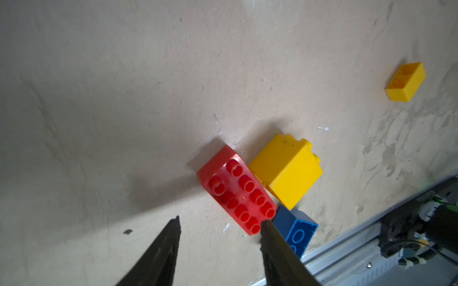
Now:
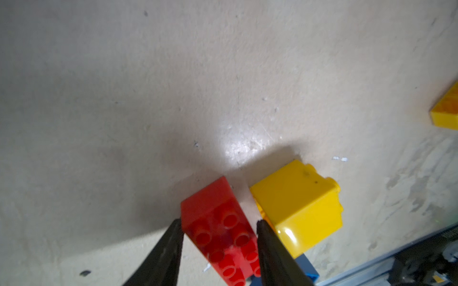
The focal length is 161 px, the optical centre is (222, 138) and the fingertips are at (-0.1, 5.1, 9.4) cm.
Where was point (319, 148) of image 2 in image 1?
[306, 119]
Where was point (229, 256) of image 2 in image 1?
[242, 203]
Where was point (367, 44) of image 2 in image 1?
[331, 39]
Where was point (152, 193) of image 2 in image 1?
[182, 157]
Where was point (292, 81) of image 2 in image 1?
[281, 66]
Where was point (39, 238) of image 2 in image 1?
[95, 197]
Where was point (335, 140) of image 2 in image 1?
[318, 113]
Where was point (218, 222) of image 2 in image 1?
[229, 174]
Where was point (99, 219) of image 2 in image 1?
[142, 181]
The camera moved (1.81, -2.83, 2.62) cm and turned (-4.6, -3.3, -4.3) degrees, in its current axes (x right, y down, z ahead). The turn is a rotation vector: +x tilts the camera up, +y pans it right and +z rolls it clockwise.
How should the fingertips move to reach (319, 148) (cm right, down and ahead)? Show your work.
Same point in image 1: (306, 119)
Lens distortion: small
With the camera's turn undone = (306, 119) rotated by (4.6, 3.3, 4.3) degrees = (321, 112)
Parallax in y = 112 - 148 = -36 px
Pixels from centre = 112 - 138 = -26 px
Depth = (focal length * move down - pixels from centre * move ahead) / parallax = (161 * (-2.83) - (-26) * 2.62) / (-36) = (-455.63 - (-68.12)) / (-36) = -387.51 / (-36) = 10.8 cm
Right of the camera = (x - centre x) * depth / focal length = (319 - 222) * 10.8 / 161 = 6.5 cm
Down from the camera = (y - centre y) * depth / focal length = (148 - 138) * 10.8 / 161 = 0.7 cm
Offset = (right, down, depth) - fingertips = (6.5, 0.7, 10.8) - (-0.1, 5.1, 9.4) = (6.6, -4.4, 1.4) cm
Is that point where the fingertips would close? no
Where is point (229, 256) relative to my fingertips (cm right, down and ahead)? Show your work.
Same point in image 1: (242, 203)
Lens distortion: small
With the camera's turn undone = (242, 203) rotated by (4.6, 3.3, 4.3) degrees = (246, 190)
Parallax in y = 190 - 256 = -66 px
Pixels from centre = 190 - 138 = 52 px
Depth = (focal length * move down - pixels from centre * move ahead) / parallax = (161 * (-2.83) - 52 * 2.62) / (-66) = (-455.63 - 136.24) / (-66) = -591.87 / (-66) = 9.0 cm
Right of the camera ~ 0.4 cm
Down from the camera ~ 6.2 cm
Offset = (right, down, depth) - fingertips = (0.4, 6.2, 9.0) - (-0.1, 5.1, 9.4) = (0.5, 1.1, -0.4) cm
Is that point where the fingertips would close? yes
